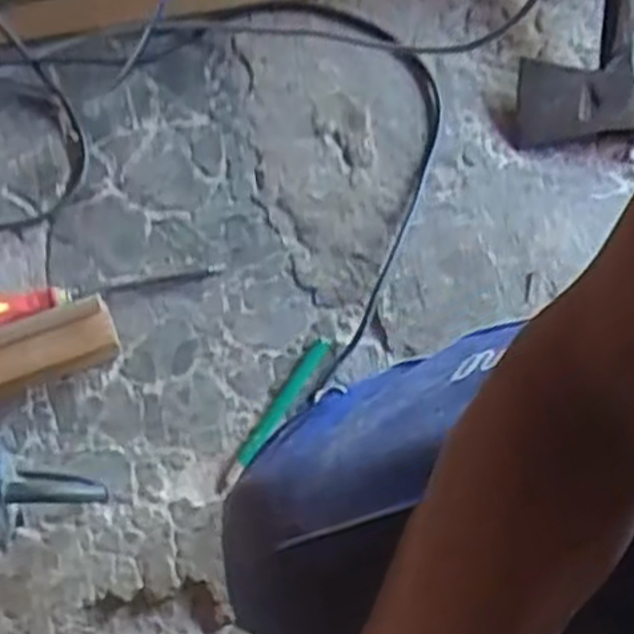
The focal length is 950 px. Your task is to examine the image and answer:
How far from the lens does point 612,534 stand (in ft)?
1.245

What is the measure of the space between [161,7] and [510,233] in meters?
0.369

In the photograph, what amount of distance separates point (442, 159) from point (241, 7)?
240 millimetres

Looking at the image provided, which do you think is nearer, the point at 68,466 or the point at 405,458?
the point at 405,458

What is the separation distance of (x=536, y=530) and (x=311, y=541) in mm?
117

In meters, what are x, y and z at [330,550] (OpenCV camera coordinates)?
(0.006, 0.109, 0.437)

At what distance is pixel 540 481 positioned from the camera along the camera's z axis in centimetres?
35.8

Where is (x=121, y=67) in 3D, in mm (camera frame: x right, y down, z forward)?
(-174, -222, 855)

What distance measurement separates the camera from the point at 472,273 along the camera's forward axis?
2.584 ft

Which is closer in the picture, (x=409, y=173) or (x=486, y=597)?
(x=486, y=597)

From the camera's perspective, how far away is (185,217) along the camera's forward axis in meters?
0.812

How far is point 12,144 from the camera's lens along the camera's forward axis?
33.13 inches

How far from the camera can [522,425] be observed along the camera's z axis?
367mm

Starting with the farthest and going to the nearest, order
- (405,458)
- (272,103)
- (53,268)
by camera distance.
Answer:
(272,103)
(53,268)
(405,458)

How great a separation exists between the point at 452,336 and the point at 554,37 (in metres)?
0.323

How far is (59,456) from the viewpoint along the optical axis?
72.4cm

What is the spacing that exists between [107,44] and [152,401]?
0.336 meters

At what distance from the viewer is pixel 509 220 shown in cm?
80.6

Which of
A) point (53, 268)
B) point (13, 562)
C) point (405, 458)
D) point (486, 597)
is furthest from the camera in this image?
point (53, 268)

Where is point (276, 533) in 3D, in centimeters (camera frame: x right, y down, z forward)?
(-1.9, 10.1, 43.9)

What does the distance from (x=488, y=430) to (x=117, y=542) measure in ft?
1.295

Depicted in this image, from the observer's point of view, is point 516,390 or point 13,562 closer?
point 516,390

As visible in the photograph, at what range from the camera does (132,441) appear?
0.731m
